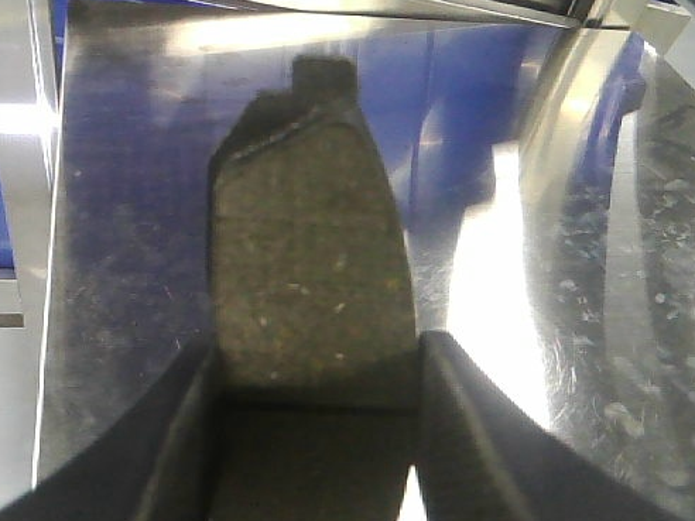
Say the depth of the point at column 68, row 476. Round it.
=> Somewhere near 0.08 meters.
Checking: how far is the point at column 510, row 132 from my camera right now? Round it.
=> I'd say 0.60 meters.
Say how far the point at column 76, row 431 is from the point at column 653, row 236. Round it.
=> Somewhere around 0.42 meters.
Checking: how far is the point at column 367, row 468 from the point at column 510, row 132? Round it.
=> Close to 0.52 meters.
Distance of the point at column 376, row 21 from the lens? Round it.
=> The camera is 0.69 meters from the point at column 376, row 21.
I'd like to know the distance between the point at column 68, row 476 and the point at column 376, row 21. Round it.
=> Best guess: 0.67 meters.
